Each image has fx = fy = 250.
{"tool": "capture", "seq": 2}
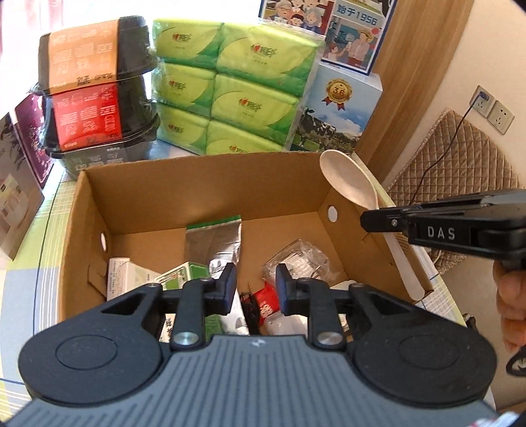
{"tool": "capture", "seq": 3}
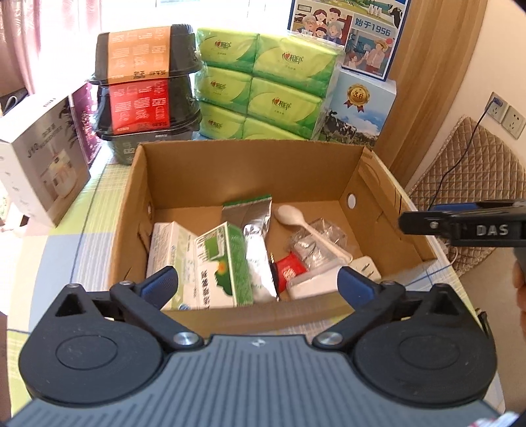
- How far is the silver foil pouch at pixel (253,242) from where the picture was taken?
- I'd say 294 millimeters.
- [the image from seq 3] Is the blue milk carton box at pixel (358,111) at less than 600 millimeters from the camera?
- yes
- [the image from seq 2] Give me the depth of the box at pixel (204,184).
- It's roughly 283 millimeters from the lens.
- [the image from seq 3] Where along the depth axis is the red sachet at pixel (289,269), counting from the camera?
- It's 318 millimeters away.
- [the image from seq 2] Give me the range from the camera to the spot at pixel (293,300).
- 94 millimeters, roughly.
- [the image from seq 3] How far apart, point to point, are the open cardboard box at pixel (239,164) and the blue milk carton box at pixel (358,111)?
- That's roughly 289 millimeters.
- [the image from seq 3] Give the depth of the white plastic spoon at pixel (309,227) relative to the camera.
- 355 millimeters from the camera.
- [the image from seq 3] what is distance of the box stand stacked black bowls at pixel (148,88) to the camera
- 332 millimeters, roughly.
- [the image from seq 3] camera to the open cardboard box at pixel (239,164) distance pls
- I'd estimate 340 millimeters.
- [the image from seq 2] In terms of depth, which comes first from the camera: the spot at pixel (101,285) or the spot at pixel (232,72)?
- The spot at pixel (101,285) is closer to the camera.
